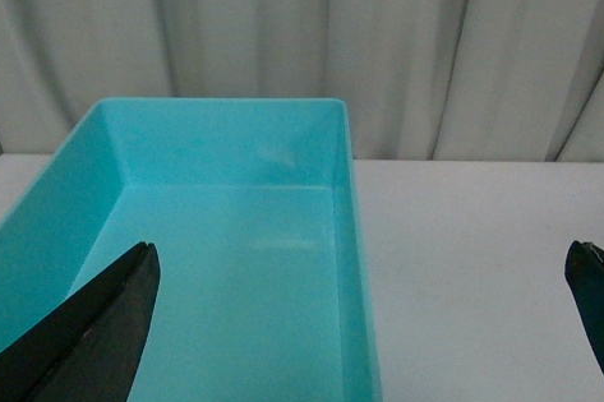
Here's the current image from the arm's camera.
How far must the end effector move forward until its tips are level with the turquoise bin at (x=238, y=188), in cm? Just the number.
35.8
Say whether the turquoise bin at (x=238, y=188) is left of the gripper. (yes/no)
Yes.
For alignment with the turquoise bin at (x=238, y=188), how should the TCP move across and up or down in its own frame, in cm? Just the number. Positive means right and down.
[-8.3, 24.1]
